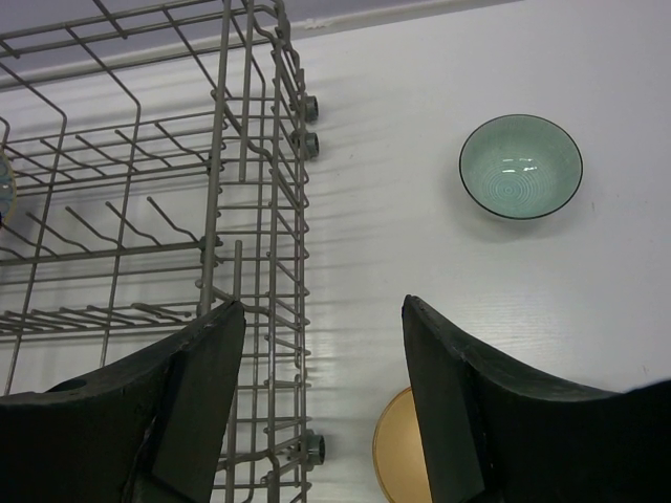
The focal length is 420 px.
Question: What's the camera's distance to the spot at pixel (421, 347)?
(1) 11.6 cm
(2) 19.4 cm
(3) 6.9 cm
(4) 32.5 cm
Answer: (1) 11.6 cm

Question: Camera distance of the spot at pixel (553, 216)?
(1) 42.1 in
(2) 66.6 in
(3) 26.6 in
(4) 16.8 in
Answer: (4) 16.8 in

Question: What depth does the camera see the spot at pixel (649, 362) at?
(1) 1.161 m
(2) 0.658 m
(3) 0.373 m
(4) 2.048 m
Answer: (3) 0.373 m

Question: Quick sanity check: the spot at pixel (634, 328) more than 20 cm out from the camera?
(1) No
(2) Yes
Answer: (2) Yes

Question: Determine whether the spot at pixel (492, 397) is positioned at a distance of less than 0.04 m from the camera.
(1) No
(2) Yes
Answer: (1) No

